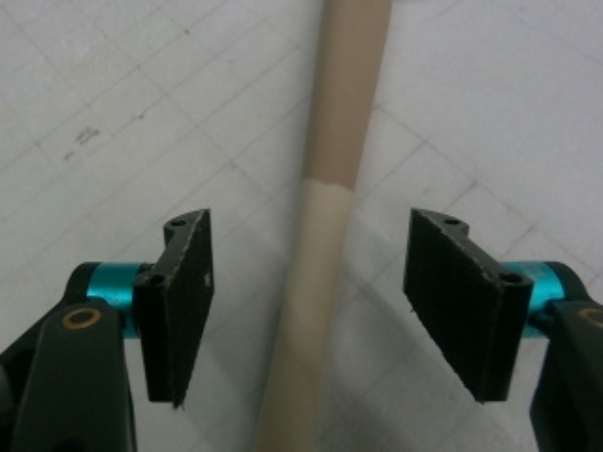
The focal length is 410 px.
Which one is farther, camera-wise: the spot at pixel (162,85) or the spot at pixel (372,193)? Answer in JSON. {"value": "spot at pixel (162,85)"}
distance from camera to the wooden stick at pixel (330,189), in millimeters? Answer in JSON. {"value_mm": 124}
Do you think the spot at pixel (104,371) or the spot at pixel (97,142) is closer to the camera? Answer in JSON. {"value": "spot at pixel (104,371)"}
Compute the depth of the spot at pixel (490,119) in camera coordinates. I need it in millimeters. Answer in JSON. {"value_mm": 133}
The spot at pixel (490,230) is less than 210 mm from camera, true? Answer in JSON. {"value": true}
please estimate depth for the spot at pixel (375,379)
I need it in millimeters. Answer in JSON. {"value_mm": 107}
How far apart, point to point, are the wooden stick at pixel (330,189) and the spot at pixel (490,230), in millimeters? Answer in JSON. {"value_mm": 46}
